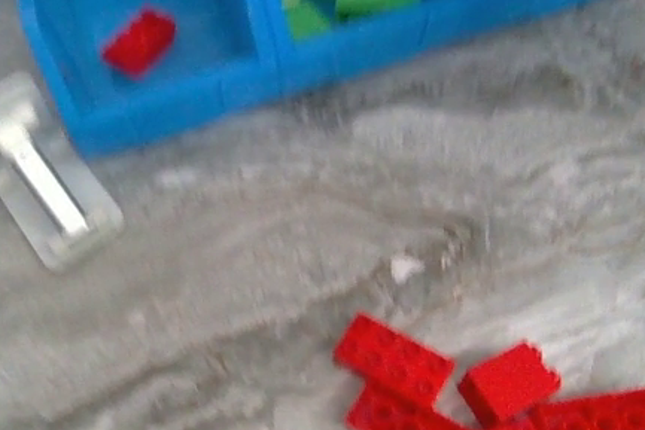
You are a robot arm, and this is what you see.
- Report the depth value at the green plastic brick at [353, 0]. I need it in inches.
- Approx. 17.4 inches.
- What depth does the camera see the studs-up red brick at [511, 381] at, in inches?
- Approx. 12.3 inches.
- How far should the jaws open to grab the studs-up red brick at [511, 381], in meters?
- Approx. 0.031 meters.
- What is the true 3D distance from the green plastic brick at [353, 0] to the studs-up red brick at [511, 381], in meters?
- Approx. 0.306 meters.
